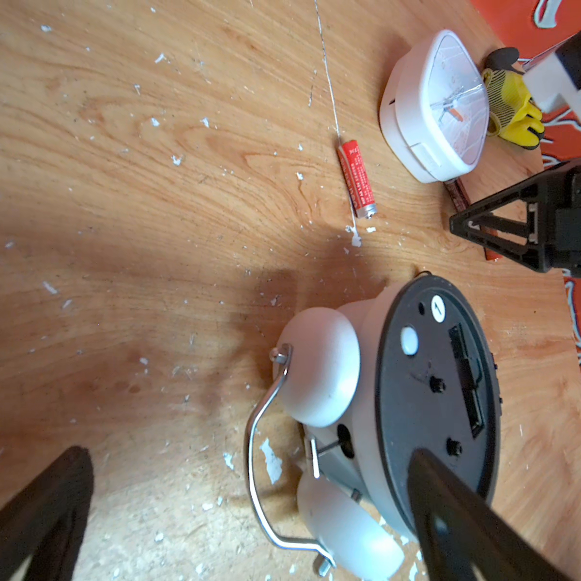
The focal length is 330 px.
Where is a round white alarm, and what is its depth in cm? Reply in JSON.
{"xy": [434, 101], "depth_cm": 25.3}
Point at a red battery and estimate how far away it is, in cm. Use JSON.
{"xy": [350, 158], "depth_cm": 21.6}
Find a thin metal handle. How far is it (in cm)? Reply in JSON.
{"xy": [279, 354], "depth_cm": 13.9}
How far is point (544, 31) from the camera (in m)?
0.568
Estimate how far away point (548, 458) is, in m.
0.377
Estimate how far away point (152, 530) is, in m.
0.122
